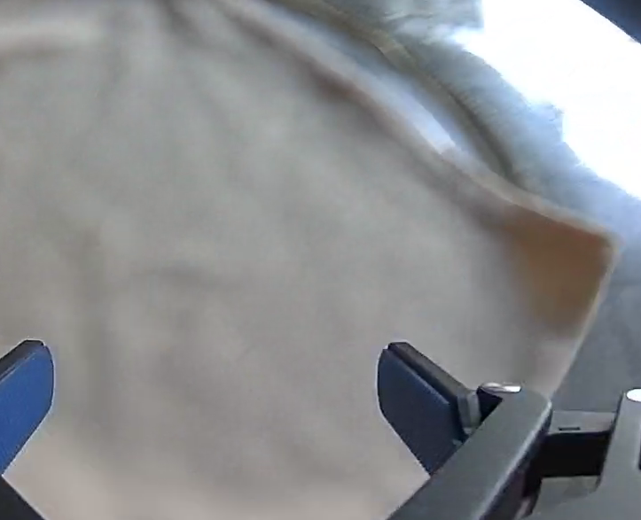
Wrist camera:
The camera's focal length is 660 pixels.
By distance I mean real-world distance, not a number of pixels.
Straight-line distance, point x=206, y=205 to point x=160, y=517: 0.112 metres.
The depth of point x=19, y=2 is 0.256 metres.
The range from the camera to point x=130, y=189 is 0.226 metres.
